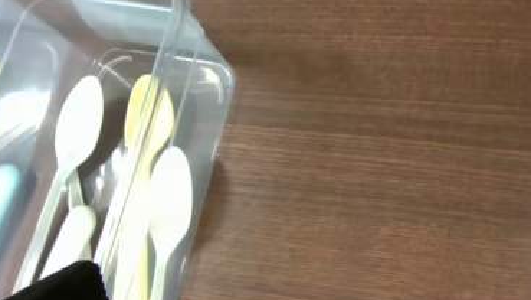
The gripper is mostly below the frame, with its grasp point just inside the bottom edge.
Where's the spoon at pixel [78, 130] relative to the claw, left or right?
Pretty sure it's left.
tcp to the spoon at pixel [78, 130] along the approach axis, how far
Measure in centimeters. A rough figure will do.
20 centimeters ahead.
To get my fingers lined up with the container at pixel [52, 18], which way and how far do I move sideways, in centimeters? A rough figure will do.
Approximately 18 centimeters to the left.
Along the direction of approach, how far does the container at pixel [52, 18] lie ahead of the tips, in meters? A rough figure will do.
Looks like 0.22 meters.
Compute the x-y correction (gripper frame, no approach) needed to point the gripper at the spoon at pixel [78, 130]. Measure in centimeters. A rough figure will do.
Go 17 centimeters to the left and 6 centimeters down.
